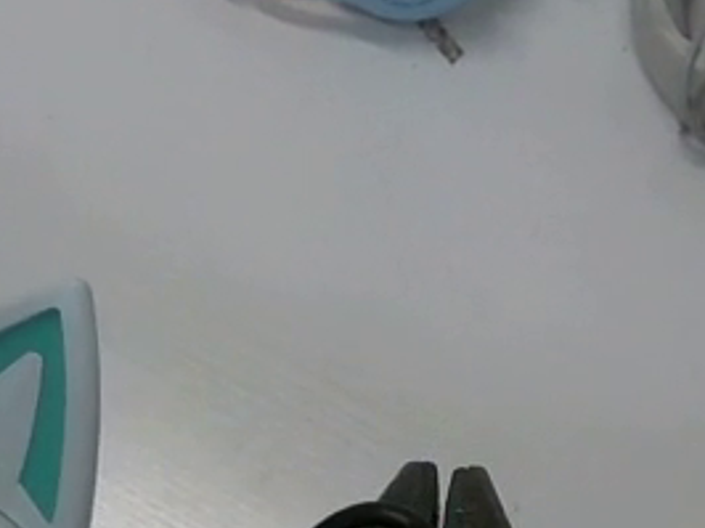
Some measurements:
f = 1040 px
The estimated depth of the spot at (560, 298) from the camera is 17.0 inches.
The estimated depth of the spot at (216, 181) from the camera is 18.5 inches.
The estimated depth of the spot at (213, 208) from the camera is 18.3 inches.
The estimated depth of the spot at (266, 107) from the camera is 19.2 inches.
